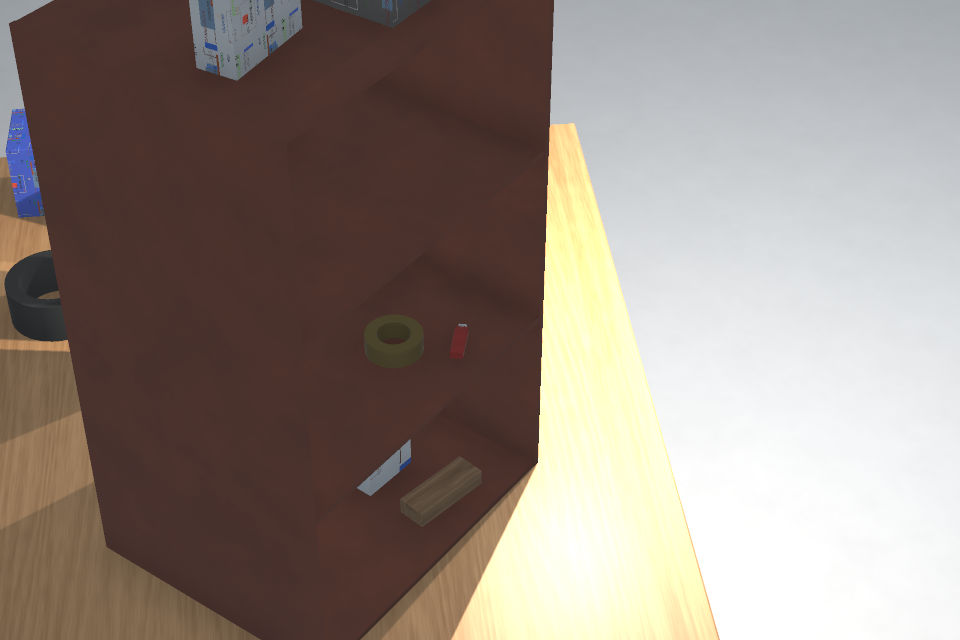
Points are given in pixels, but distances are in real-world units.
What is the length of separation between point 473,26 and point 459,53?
0.036m

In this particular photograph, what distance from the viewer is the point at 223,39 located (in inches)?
50.42

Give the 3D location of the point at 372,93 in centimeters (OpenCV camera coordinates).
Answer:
(-9.9, -20.9, 164.2)

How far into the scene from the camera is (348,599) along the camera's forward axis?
1670mm

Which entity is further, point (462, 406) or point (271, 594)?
point (462, 406)

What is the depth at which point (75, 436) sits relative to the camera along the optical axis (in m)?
1.849

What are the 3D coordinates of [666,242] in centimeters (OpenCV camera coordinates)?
(33.3, -13.8, 317.5)

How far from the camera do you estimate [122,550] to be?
1712mm

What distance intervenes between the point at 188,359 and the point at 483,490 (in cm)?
42.7

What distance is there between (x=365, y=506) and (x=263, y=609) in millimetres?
194

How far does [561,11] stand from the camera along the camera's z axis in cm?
381.0

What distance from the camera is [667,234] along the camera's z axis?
319.3 cm

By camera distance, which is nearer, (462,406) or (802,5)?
(462,406)

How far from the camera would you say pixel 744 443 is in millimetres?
2773

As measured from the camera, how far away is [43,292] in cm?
202.9

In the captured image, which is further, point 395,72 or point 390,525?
point 390,525

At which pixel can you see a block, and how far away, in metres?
(440, 491), 1.754 metres

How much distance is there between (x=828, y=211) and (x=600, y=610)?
1.731m
